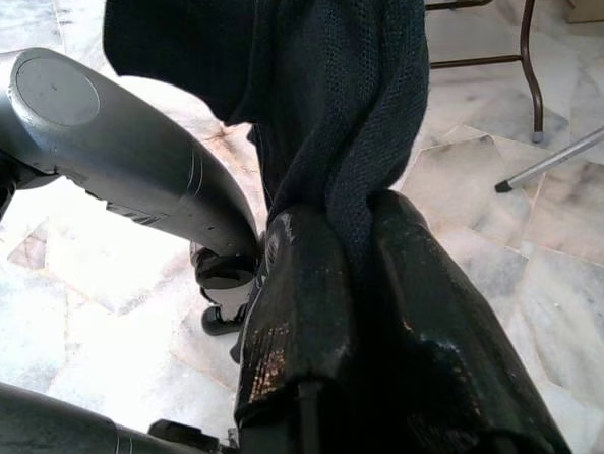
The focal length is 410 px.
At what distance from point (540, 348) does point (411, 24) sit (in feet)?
3.04

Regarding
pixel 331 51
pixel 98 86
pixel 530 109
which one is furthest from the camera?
pixel 530 109

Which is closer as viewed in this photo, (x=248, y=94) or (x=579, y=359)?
(x=248, y=94)

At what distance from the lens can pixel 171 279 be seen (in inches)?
35.04

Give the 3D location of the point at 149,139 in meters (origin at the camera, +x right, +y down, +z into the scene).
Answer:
(-0.118, -0.068, 0.318)

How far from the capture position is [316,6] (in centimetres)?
8.4

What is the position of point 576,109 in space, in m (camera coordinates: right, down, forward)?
(0.758, -0.325, 1.132)

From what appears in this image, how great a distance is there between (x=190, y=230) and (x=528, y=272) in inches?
31.02

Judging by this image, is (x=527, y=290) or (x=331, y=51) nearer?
(x=331, y=51)

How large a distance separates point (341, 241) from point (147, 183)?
29.2cm

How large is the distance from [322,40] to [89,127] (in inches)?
9.81

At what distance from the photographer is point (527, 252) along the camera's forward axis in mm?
922

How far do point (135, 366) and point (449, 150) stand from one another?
89.2cm

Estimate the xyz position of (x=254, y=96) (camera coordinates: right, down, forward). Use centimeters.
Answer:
(-1.6, -4.4, 13.7)

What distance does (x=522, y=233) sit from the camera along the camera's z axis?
3.097ft

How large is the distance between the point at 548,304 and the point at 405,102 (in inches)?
37.62

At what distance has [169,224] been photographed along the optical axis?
38.8cm

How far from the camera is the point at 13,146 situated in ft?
0.87

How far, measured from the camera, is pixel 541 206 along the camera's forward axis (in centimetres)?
97.8

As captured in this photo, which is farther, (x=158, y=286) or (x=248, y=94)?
(x=158, y=286)

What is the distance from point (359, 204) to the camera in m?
0.07

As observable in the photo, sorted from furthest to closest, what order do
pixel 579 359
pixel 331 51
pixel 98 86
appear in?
pixel 579 359 > pixel 98 86 > pixel 331 51

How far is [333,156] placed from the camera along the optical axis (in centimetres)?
8.0
